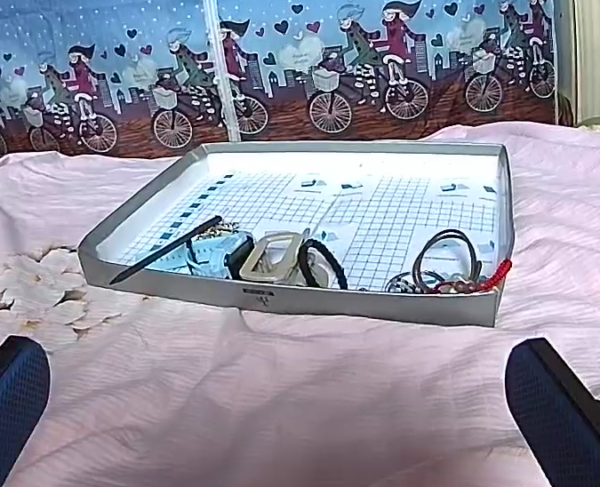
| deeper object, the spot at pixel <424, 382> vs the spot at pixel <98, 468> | The spot at pixel <424, 382>. |
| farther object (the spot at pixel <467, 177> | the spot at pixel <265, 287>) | The spot at pixel <467, 177>. |
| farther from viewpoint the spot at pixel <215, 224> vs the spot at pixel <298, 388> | The spot at pixel <215, 224>. |
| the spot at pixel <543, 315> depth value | 33.7 cm. |
